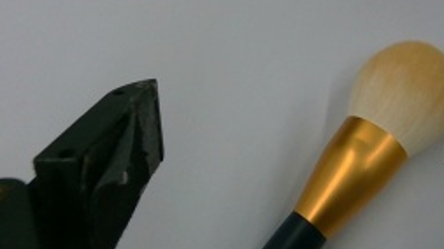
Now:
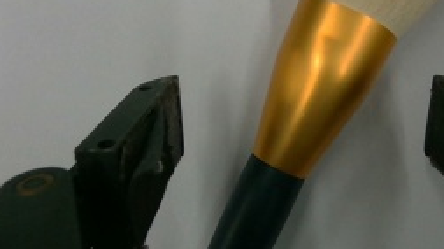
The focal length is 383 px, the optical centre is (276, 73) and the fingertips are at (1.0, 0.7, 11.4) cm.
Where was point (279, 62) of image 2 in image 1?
[325, 153]
